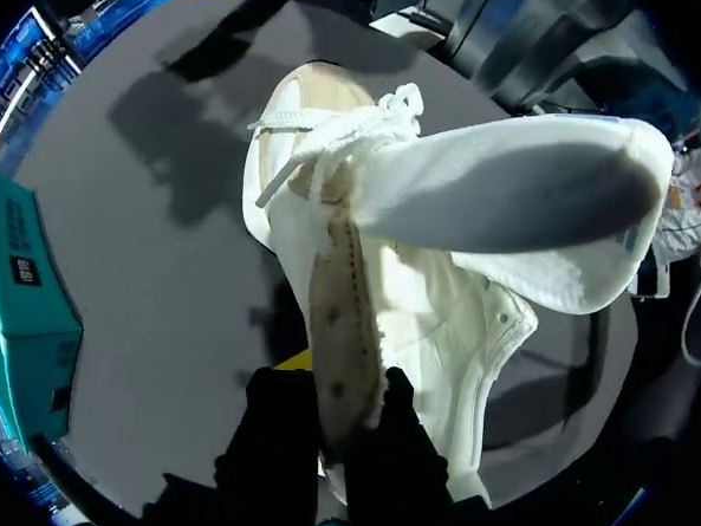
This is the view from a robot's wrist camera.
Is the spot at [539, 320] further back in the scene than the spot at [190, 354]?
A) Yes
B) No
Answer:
A
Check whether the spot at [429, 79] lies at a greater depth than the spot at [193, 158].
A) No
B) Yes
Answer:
B
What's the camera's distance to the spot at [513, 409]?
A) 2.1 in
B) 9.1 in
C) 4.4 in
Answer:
B
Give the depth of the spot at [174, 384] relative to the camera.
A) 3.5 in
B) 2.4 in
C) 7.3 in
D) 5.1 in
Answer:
C
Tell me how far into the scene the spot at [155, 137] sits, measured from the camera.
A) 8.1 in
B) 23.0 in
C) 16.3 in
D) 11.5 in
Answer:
A
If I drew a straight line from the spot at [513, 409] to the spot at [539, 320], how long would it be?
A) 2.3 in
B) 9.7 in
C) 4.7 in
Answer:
C
